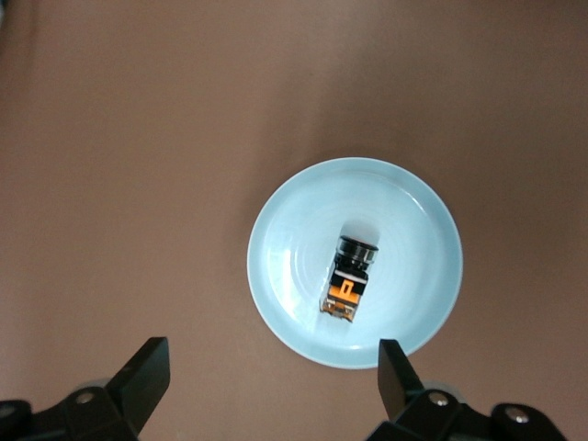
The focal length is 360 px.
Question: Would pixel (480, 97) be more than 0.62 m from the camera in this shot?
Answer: no

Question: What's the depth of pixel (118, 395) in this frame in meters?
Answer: 0.11 m

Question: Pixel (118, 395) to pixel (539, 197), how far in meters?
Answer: 0.34 m

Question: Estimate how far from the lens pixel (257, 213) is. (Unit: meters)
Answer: 0.33 m

